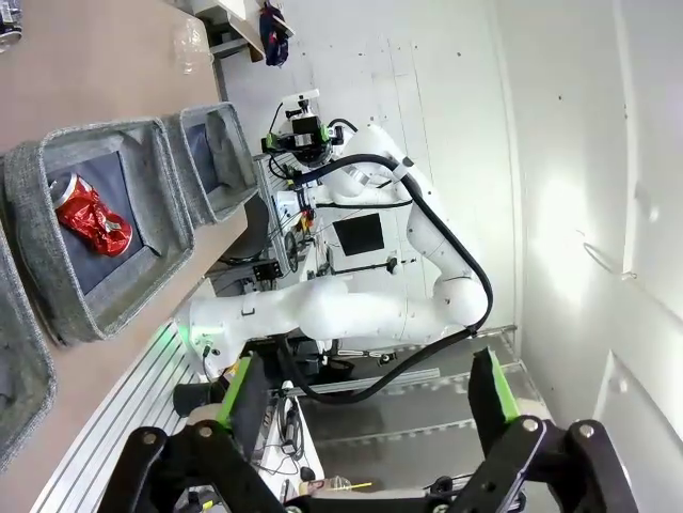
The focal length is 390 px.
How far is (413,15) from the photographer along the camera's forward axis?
3026mm

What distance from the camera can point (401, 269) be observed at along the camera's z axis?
12.682 ft

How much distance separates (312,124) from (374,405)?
3389 millimetres

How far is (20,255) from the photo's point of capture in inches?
11.43

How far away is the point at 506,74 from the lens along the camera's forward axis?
10.322 feet

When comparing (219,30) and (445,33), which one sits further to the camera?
(445,33)

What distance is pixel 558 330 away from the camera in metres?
3.043

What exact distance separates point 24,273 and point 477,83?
12.264 ft

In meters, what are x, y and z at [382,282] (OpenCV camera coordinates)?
(0.368, 0.206, 3.929)

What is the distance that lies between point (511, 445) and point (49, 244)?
38.6cm

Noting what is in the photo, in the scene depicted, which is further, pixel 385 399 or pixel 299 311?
pixel 385 399

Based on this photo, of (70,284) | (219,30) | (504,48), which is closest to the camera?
(70,284)

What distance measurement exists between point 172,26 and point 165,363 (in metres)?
0.758

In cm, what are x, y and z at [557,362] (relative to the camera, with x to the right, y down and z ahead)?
(194.8, 92.5, 312.1)

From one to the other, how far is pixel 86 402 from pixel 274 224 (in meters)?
1.598

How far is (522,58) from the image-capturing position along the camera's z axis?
2709mm

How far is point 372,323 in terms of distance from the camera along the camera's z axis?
0.872 m

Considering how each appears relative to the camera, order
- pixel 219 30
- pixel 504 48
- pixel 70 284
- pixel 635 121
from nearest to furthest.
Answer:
pixel 70 284 → pixel 635 121 → pixel 219 30 → pixel 504 48

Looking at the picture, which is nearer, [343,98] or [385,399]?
[343,98]

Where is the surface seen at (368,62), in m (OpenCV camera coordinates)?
(0.203, -1.839, 3.233)

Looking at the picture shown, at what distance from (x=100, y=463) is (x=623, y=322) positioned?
8.600 ft

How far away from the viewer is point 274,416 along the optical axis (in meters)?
1.127

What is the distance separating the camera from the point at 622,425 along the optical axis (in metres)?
1.994
